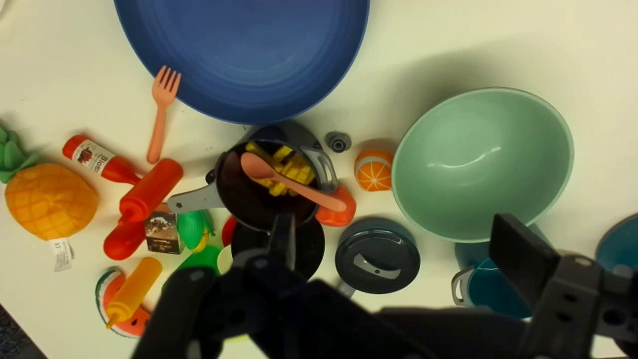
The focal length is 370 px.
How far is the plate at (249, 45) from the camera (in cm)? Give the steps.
Physical span: about 22.1 cm
Edges: (142, 62), (353, 62)
Apparent span = 353 - 142 = 211 px
Depth = focal length * physical span / apparent span = 370 * 22.1 / 211 = 38.8 cm
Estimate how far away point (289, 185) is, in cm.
40.5
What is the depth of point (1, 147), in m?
0.452
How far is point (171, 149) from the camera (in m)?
0.471
